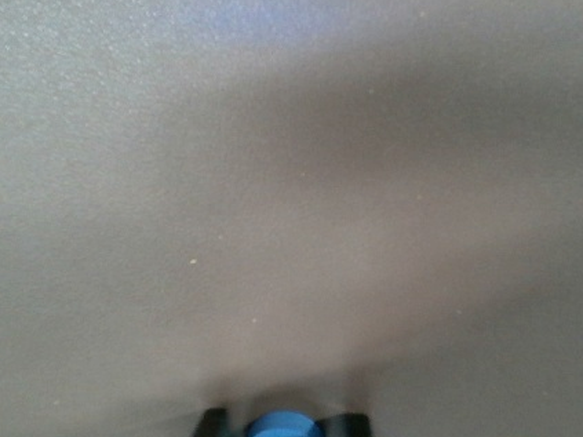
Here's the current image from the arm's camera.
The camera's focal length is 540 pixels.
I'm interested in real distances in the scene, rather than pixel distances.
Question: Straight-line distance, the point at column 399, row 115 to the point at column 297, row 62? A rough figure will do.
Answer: 3 centimeters

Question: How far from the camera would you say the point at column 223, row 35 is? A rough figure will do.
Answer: 13 centimeters

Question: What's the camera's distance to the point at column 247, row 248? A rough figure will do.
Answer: 14 centimeters

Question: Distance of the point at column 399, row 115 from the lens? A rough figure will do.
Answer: 13 centimeters

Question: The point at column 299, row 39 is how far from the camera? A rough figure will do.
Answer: 13 centimeters

